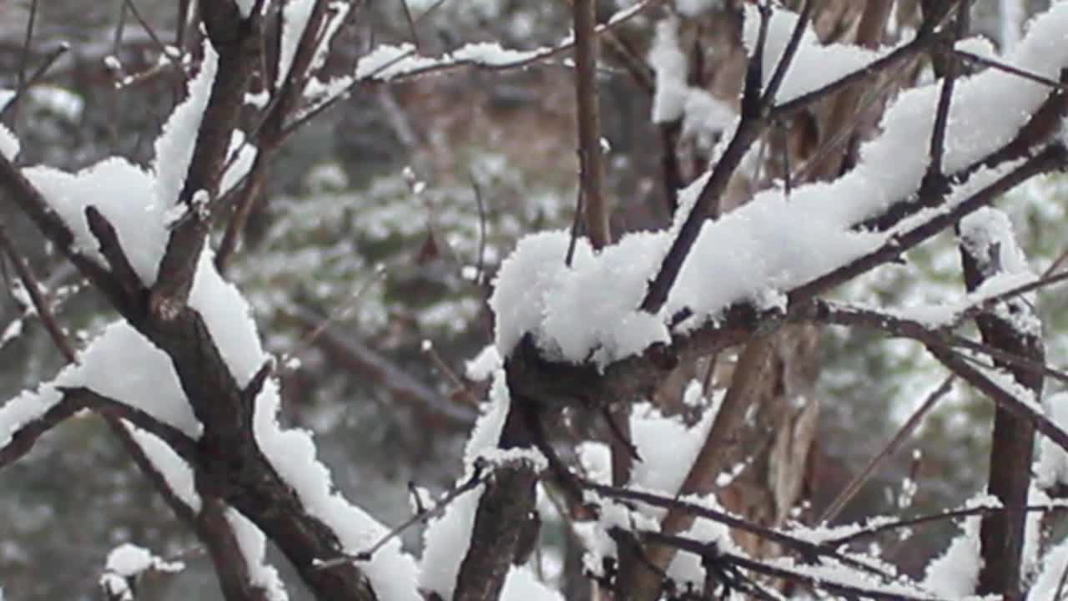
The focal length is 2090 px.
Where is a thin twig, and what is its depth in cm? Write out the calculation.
Pixel: (409, 521)
Opposite edges: (317, 568), (486, 474)
Apparent size = sqrt((486 - 317)**2 + (568 - 474)**2) = 193 px
Physical size ~ 11.5 cm
Depth = focal length * physical size / apparent size = 2090 * 11.5 / 193 = 124.5 cm
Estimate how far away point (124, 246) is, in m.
1.350
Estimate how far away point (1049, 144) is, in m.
1.219
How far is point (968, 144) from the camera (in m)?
1.249
